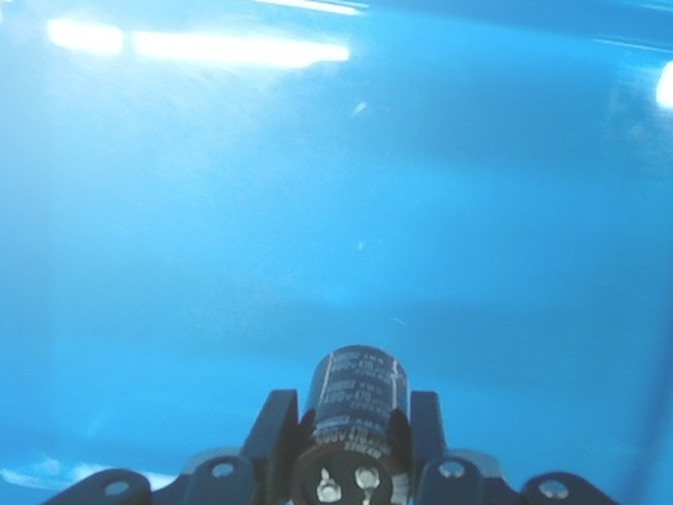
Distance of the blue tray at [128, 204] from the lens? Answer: 9.0 inches
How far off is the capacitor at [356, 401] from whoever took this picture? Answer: 5.7 inches
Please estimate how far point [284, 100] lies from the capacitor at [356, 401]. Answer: 4.6 inches
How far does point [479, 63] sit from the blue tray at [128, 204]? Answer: 5.5 inches
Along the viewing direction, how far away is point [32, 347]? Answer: 9.9 inches
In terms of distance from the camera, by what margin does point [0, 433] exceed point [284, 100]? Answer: 2.1 inches
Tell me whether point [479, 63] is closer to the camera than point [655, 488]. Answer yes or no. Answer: yes
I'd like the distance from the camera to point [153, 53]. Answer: 8.3 inches
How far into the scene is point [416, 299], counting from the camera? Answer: 9.0 inches
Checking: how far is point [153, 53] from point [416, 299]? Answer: 5.3 inches
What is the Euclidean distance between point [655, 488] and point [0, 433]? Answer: 11.0 inches
